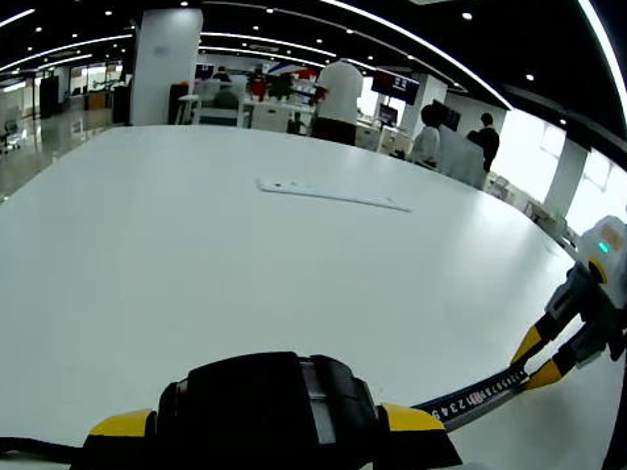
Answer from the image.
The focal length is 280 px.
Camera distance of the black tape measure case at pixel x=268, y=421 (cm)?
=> 6.1 cm.
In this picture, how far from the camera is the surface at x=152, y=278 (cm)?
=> The surface at x=152, y=278 sits about 20.2 cm away.
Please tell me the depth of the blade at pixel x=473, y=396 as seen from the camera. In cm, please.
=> Its depth is about 17.1 cm.
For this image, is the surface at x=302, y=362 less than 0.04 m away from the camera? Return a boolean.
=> False
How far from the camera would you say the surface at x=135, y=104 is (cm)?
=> 385.3 cm.
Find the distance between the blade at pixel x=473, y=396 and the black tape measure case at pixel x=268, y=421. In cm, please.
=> Roughly 19.6 cm.
